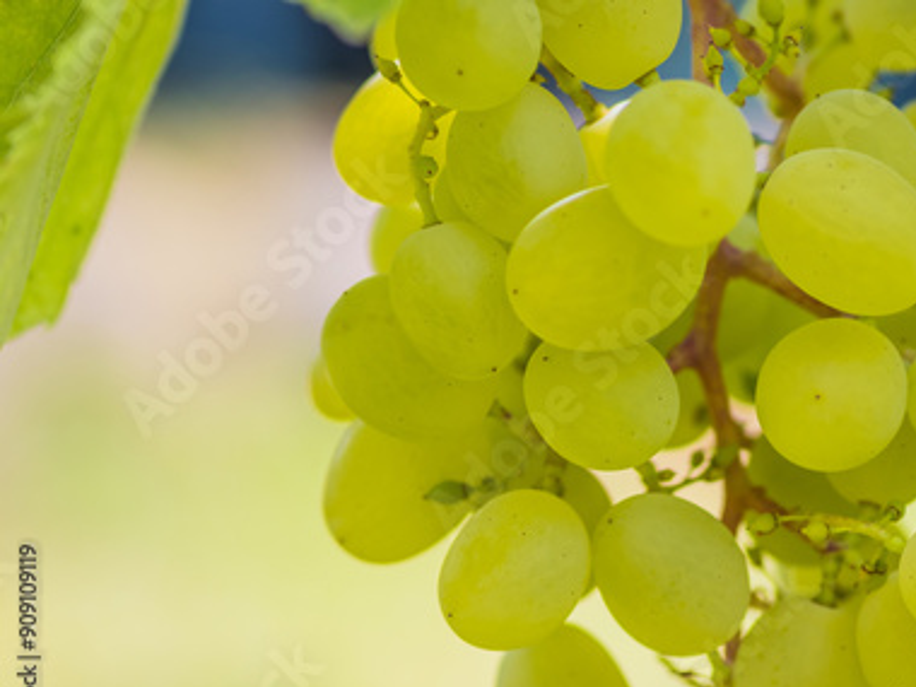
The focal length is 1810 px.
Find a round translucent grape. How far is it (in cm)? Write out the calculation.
Position in the image: (599, 276)
Opposite edges: (507, 263), (697, 290)
Apparent size = √((697 - 507)² + (290 - 263)²) = 192 px
Physical size ≈ 2.2 cm
Distance = focal length × physical size / apparent size = 1810 × 2.2 / 192 = 20.7 cm
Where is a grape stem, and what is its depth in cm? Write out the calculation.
Position in the image: (572, 87)
Opposite edges: (541, 54), (599, 119)
Apparent size = √((599 - 541)² + (119 - 54)²) = 87 px
Physical size ≈ 1.1 cm
Distance = focal length × physical size / apparent size = 1810 × 1.1 / 87 = 22.9 cm
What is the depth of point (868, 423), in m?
0.22
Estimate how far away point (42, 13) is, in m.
0.20
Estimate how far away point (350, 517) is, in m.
0.25
